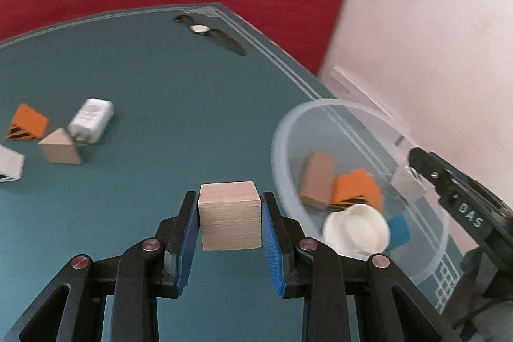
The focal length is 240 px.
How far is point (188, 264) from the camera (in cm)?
8.1
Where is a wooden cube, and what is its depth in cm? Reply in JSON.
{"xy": [229, 207], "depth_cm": 11.1}
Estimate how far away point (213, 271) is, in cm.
15.8
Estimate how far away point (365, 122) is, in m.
0.29
